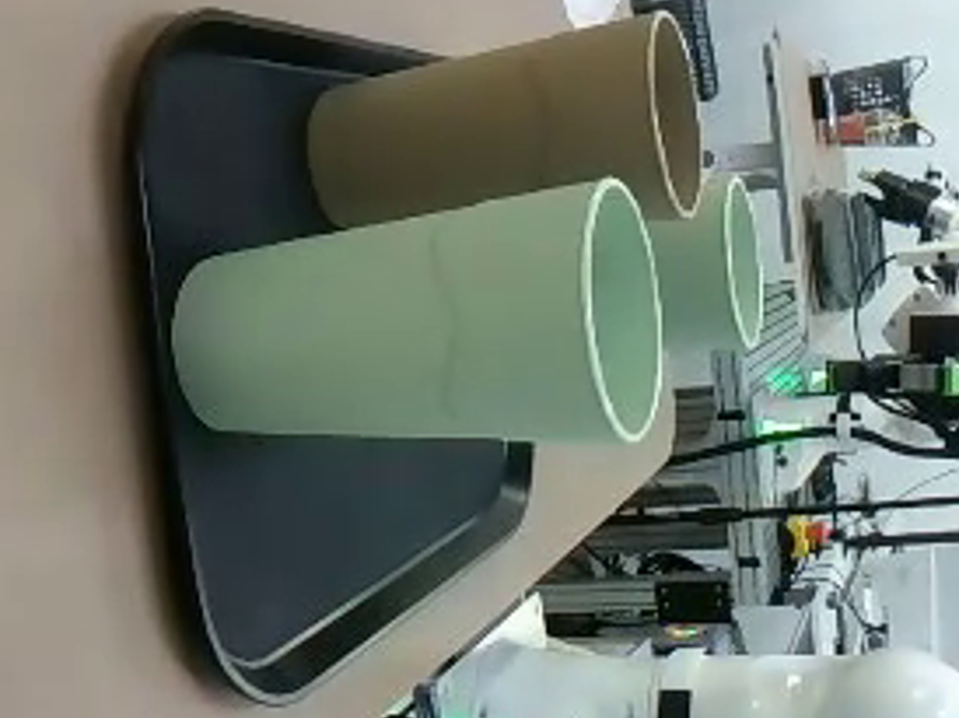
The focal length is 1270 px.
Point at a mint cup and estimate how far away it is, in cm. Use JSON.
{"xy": [502, 316], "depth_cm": 38.4}
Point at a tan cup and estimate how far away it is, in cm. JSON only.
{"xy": [579, 106], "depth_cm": 48.6}
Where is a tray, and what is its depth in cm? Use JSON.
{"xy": [309, 544], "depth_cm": 50.9}
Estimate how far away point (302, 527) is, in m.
0.51
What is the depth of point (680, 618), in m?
2.54
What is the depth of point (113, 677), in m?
0.39
